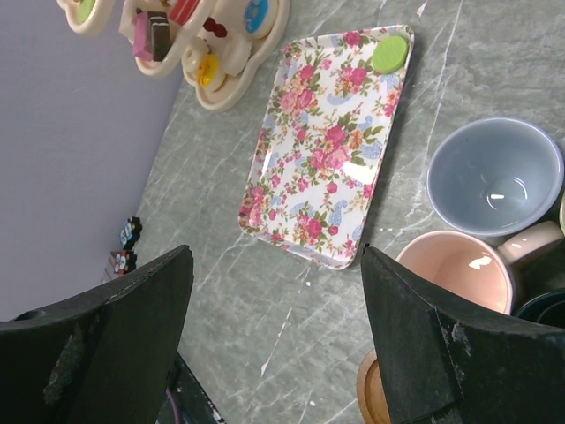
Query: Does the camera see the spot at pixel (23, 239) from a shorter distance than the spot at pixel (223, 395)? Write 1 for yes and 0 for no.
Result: 0
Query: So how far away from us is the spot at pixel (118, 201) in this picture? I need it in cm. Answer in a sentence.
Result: The spot at pixel (118, 201) appears at a camera distance of 81.2 cm.
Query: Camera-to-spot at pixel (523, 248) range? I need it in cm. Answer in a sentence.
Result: From the lens, the spot at pixel (523, 248) is about 23.4 cm away.
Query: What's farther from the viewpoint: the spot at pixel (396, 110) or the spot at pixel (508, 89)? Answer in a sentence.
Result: Of the spot at pixel (396, 110) and the spot at pixel (508, 89), the more remote from the camera is the spot at pixel (396, 110).
